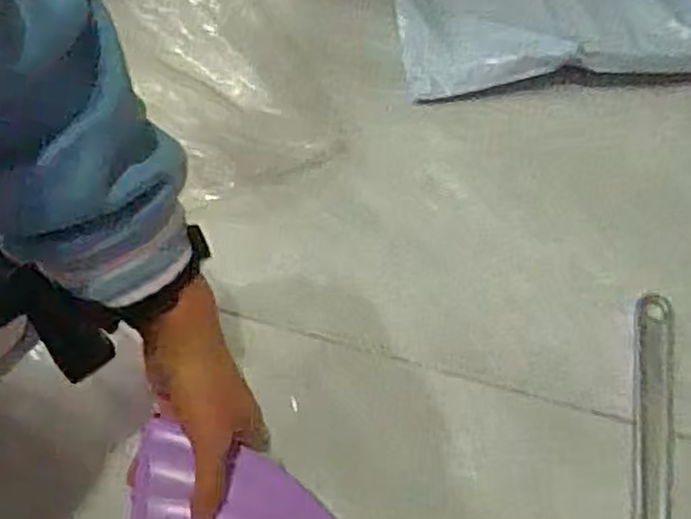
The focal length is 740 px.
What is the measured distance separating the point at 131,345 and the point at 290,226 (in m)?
0.15

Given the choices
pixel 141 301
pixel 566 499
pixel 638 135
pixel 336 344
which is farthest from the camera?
pixel 638 135

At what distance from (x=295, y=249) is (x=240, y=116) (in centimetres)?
12.3

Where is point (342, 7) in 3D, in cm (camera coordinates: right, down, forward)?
(-0.3, -23.3, 68.3)

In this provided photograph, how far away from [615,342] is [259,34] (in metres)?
0.38

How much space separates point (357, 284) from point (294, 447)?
129mm

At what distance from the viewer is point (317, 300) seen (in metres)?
0.55

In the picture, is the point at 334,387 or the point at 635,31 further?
the point at 635,31

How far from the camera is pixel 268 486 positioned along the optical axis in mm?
454

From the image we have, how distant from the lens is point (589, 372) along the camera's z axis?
526mm

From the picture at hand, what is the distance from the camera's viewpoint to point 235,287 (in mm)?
549

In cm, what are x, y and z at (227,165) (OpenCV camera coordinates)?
(-9.6, -7.6, 59.6)

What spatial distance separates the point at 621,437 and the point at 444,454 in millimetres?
120

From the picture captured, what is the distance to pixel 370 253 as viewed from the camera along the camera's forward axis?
57.2 cm

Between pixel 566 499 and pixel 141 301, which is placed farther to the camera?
pixel 566 499

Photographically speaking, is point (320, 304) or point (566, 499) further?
point (320, 304)

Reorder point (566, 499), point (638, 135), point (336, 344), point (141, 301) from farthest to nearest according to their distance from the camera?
point (638, 135) > point (336, 344) > point (566, 499) > point (141, 301)

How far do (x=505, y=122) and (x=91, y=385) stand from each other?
39.4cm

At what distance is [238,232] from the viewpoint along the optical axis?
565mm

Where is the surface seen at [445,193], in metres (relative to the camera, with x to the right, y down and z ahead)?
(0.081, -0.053, 0.600)

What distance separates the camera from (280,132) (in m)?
0.60

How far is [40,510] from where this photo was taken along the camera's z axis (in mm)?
494

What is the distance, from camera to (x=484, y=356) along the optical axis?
0.53 meters
